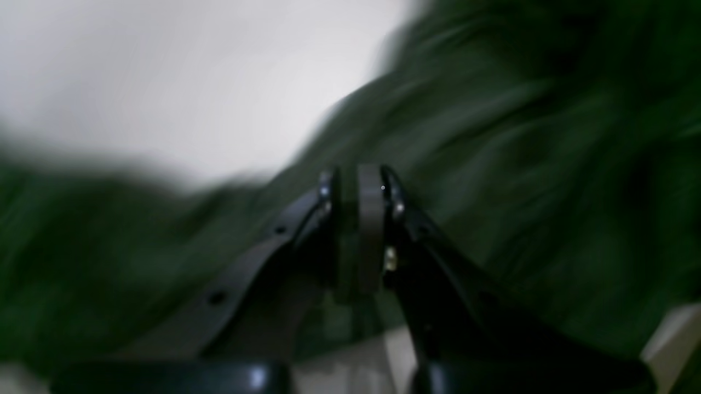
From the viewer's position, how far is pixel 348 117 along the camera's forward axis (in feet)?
0.473

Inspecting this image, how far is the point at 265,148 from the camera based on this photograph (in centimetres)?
14.5

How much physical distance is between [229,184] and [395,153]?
0.081 meters

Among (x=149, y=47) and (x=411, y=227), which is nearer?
(x=411, y=227)

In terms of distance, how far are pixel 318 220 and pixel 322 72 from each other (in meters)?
0.091

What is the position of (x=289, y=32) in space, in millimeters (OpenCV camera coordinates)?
(-34, -84, 149)

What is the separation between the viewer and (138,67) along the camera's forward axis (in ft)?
0.474

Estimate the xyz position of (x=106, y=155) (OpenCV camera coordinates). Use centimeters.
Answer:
(-11.9, -2.1, 14.1)

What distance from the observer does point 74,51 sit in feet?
0.470

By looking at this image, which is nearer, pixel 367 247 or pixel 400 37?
pixel 367 247

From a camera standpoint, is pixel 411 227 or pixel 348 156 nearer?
pixel 411 227

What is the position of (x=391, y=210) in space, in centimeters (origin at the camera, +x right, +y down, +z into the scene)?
(1.1, 0.3, 9.4)

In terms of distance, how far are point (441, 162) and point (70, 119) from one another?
0.180m

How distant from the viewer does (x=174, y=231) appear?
0.136m

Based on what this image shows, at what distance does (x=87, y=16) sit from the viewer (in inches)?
5.69

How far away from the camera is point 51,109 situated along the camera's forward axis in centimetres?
14.1

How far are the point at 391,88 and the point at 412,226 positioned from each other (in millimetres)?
86

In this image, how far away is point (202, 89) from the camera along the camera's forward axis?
0.146 m

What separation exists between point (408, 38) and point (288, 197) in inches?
3.93

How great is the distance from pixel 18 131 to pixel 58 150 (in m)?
0.024

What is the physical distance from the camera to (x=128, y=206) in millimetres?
135
